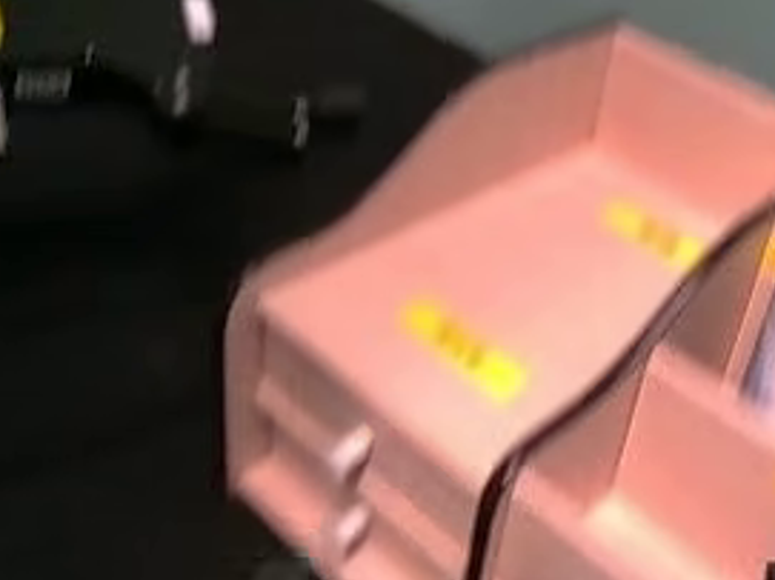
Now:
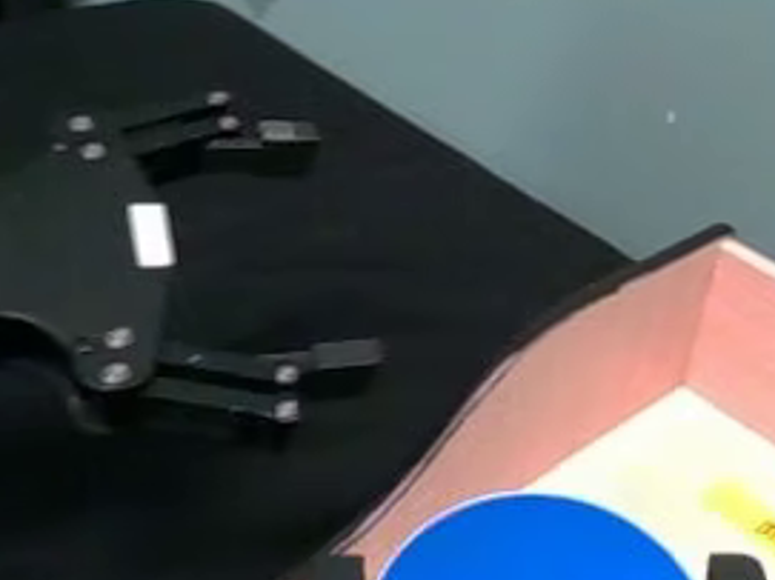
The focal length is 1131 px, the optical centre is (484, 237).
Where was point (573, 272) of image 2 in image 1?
hidden
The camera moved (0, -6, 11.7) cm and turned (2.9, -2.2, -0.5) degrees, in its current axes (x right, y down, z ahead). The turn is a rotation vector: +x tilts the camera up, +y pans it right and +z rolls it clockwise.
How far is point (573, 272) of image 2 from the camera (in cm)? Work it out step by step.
In image 1: hidden, so can't triangulate
Depth by eye ≈ 56.5 cm
